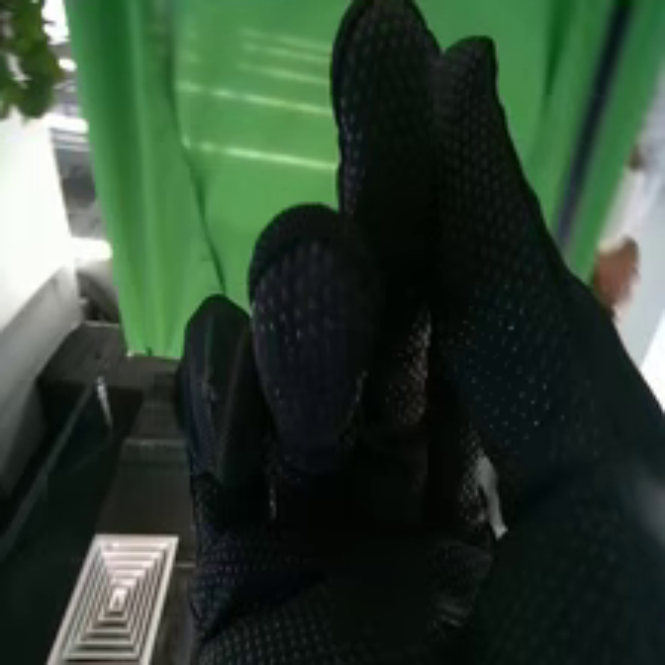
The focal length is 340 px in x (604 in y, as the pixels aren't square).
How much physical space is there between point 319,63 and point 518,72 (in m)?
0.645

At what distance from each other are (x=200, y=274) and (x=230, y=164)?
0.289m

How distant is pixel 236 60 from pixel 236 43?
3.0 centimetres

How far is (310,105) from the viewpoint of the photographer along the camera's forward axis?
1.110 m

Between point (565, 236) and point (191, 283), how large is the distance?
4.606 ft

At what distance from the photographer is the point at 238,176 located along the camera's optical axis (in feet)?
3.851

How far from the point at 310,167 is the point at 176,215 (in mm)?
496

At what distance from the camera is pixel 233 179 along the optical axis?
1.179m

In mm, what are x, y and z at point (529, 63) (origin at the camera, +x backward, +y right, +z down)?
(-1076, 628, -485)

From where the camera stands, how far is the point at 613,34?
1.017 meters

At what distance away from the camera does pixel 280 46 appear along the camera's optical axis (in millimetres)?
1039

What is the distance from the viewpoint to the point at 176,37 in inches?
39.94

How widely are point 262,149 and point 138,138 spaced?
412mm

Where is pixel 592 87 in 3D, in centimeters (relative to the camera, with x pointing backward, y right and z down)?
(-106.3, 82.0, -43.7)

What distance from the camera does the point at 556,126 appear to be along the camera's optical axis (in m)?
1.116

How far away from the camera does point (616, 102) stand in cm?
106.1

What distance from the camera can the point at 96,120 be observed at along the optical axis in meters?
1.048

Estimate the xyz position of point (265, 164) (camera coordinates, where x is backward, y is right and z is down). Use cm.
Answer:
(-116.5, -24.3, -32.4)
